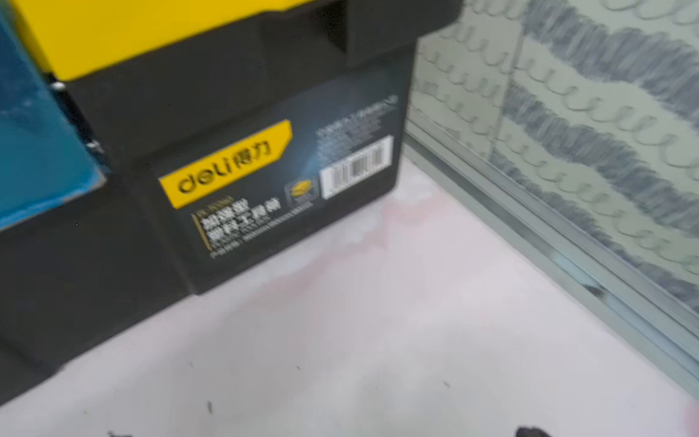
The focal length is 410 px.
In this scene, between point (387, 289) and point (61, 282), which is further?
point (387, 289)

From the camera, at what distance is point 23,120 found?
3.92 inches

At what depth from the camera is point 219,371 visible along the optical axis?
193 millimetres

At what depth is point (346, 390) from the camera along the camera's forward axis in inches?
7.40

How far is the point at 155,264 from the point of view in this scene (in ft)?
0.576

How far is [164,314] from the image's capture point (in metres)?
0.211

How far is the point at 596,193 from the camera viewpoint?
11.14 inches

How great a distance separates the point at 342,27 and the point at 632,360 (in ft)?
0.628

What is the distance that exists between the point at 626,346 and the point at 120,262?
23.5 cm

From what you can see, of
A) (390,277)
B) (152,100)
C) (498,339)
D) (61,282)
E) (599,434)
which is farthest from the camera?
(390,277)

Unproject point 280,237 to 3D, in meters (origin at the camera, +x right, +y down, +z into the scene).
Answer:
(-0.038, 0.009, 0.219)

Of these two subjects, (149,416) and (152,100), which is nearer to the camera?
(152,100)

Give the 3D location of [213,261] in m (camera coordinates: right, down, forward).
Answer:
(-0.068, 0.020, 0.198)

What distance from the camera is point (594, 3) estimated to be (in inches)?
9.06

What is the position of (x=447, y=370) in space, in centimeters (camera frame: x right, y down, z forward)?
(4.5, 6.6, 19.4)

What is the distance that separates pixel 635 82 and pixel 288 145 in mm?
193

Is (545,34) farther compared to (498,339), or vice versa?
(545,34)

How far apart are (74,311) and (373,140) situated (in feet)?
0.508

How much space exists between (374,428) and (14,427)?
0.165 metres

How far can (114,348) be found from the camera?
19.9 centimetres

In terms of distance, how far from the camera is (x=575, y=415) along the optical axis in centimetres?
18.3

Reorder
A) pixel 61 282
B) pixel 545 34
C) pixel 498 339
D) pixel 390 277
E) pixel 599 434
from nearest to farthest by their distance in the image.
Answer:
pixel 61 282 → pixel 599 434 → pixel 498 339 → pixel 390 277 → pixel 545 34
